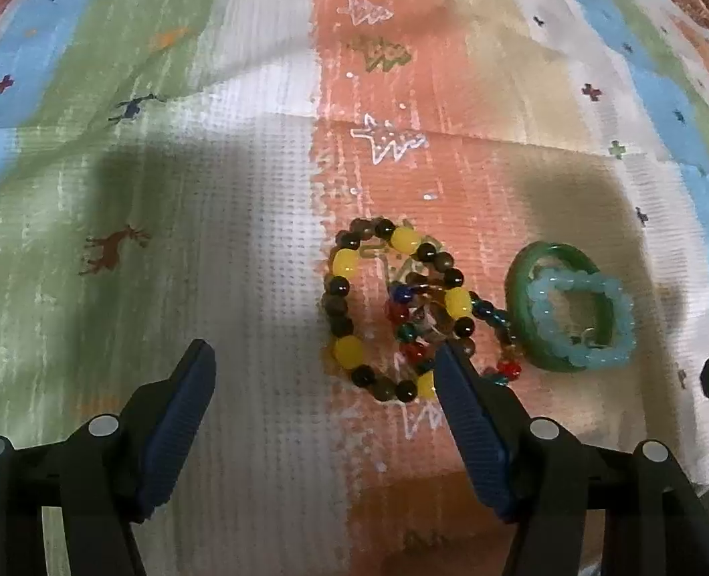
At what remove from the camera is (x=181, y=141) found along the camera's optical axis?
19.0cm

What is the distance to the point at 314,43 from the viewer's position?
0.736ft

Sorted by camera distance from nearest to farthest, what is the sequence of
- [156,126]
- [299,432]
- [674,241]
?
[299,432] < [156,126] < [674,241]

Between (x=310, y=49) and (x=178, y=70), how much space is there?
3.21 inches

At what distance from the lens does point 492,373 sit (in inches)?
7.28

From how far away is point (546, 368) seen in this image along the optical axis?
192 millimetres

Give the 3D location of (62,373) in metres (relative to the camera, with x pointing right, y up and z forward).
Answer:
(-0.126, -0.041, 0.144)

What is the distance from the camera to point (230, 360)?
163 millimetres

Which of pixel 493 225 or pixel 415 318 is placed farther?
pixel 493 225

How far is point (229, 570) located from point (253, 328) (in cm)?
10.5

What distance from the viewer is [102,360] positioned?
15.0 cm

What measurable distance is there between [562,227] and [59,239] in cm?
27.6

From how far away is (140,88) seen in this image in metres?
0.19

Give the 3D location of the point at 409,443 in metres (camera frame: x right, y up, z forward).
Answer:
(0.024, -0.067, 0.167)

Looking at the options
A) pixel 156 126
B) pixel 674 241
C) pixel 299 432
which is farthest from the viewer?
pixel 674 241

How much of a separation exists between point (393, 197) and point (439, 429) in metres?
0.12

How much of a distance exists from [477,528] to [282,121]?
22.7 cm

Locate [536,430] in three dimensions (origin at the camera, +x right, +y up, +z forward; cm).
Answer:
(3.9, -3.1, 7.8)

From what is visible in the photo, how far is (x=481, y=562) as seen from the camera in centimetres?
15.3

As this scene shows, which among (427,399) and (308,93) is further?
(308,93)

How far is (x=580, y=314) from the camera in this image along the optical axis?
0.21 metres

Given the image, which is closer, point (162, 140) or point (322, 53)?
point (162, 140)

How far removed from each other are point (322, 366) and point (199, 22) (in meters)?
0.24
